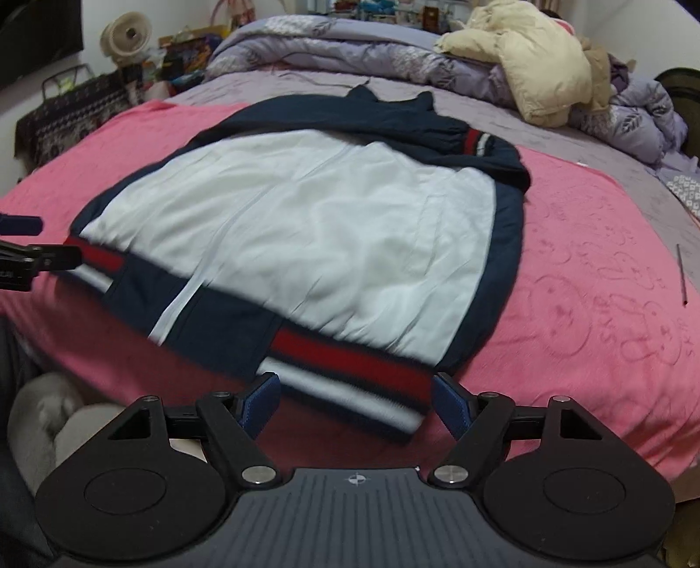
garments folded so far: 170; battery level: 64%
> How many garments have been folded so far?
170 garments
> Out of pixel (128, 197) and pixel (262, 236), which one is the farther away? Tell me briefly.
Pixel (128, 197) is the more distant one.
> Need depth of the jacket at (315, 227) from the camera. Report lengths in m. Tell me briefly.
I'd estimate 0.231 meters.
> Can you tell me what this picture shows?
It shows a navy and white jacket spread out on a bed with a pink cover, seen from behind a dark robotic gripper.
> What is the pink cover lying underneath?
The pink cover is under a navy and white zip jacket with red and white stripes.
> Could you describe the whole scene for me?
A navy and white jacket with red and white striped trim is laid out on a pink cover on a bed, with a dark two-fingered gripper in the foreground. Behind it are a rumpled purple-grey quilt and a cream-colored padded item. A fan and part of a dark screen are visible at the upper left.
